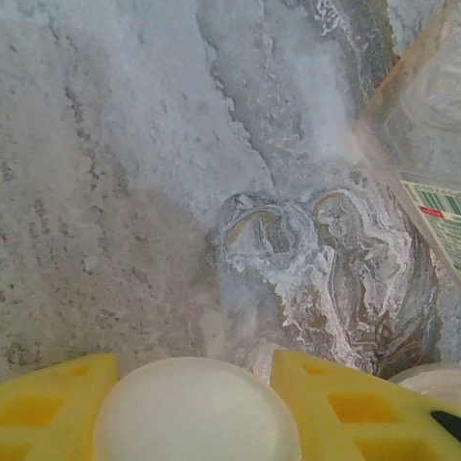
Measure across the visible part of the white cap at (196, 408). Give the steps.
Physical size ≈ 3.5 cm
Endpoints: (100, 408), (288, 408)
Apparent size = 288 − 100 = 188 px
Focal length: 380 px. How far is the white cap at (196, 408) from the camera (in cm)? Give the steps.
Distance = focal length × physical size / apparent size = 380 × 3.5 / 188 = 7.1 cm
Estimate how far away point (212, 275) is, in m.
0.10
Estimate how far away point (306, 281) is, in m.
0.11
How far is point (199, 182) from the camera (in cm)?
8.8
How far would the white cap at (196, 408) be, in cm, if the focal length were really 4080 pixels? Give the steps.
Distance = focal length × physical size / apparent size = 4080 × 3.5 / 188 = 76.0 cm
